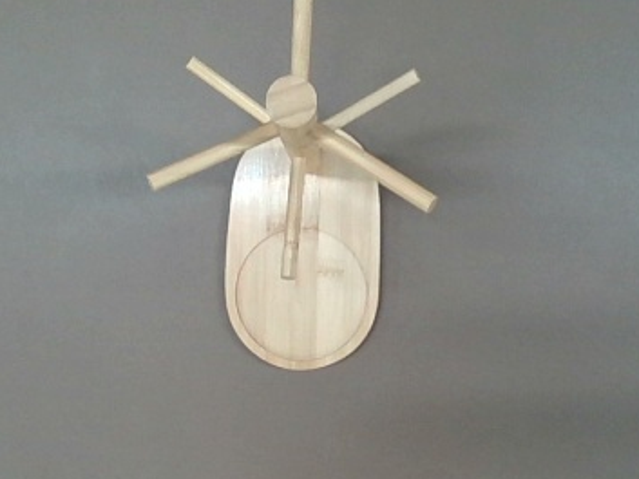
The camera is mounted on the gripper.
Depth estimate for the point at (567, 65), please.
Maybe 0.637 meters.

How far is the point at (567, 281) from me, looking through this camera?
The camera is 0.639 meters from the point at (567, 281).

Distance from camera to the point at (362, 8): does it exceed 0.3 meters? Yes or no?
yes

What's the distance to the point at (384, 145) from the camera position?
Maybe 0.638 meters.

Has the point at (95, 223) got more than 1.4 meters of space between it and the camera? Yes or no?
no

From the camera, how far is the point at (636, 76)?
That's 0.637 meters.

The point at (567, 65) and the point at (362, 8): distance?
About 0.185 meters, straight-line.

Give me the range from the camera to the point at (549, 46).
About 0.637 meters.

